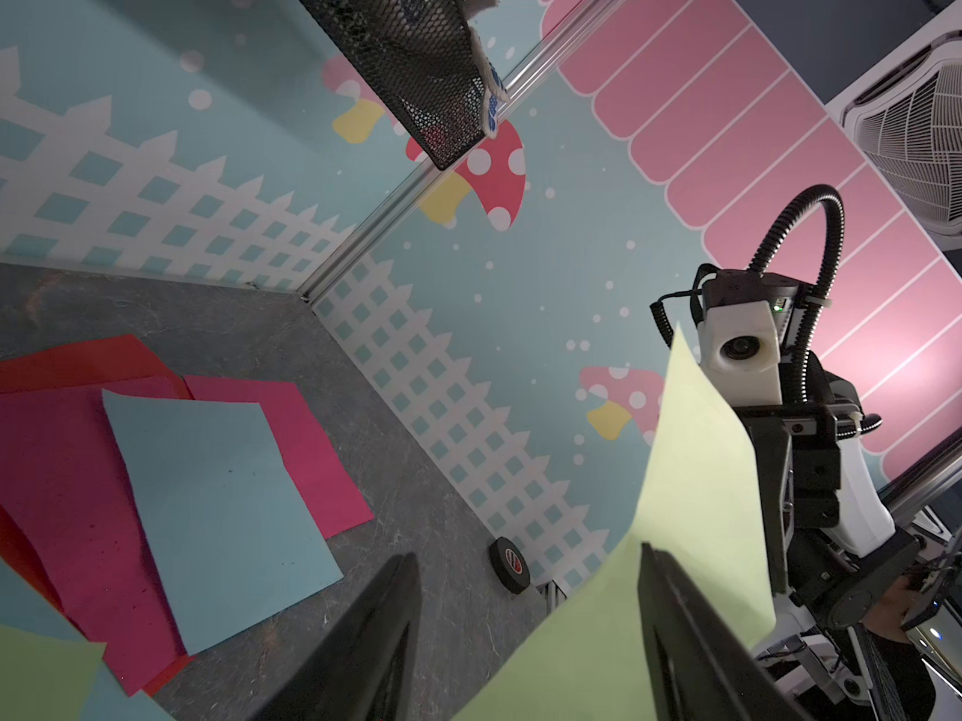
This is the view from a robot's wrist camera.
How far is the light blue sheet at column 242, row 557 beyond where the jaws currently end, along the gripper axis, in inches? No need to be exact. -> 7 in
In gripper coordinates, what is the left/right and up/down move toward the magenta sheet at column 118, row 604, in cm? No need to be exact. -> 26 cm left / 16 cm down
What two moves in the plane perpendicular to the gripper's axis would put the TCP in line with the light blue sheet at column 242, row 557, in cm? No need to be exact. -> 24 cm left / 21 cm down
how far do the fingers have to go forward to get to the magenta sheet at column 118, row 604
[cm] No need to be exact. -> 10 cm
